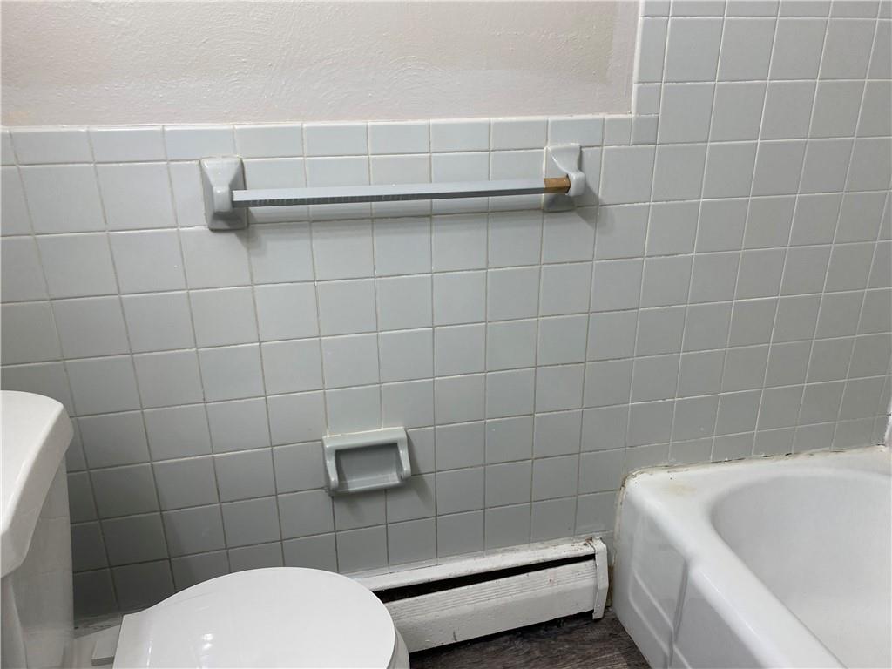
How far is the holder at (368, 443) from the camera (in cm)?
134.2
